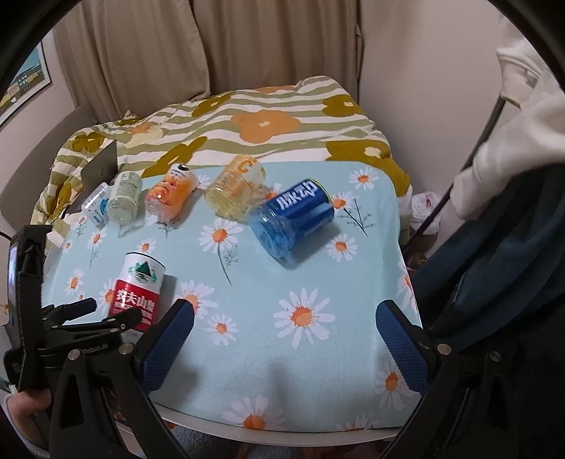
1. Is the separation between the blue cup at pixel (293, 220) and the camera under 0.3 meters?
Yes
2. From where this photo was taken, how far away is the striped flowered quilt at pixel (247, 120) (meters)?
Around 0.807 meters
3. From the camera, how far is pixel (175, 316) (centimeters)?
Around 9.0 centimeters
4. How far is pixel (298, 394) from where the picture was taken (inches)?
Around 6.7 inches
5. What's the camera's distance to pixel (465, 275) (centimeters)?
Around 16.2 centimeters
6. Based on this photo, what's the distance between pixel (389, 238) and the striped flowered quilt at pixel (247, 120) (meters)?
Around 0.807 meters
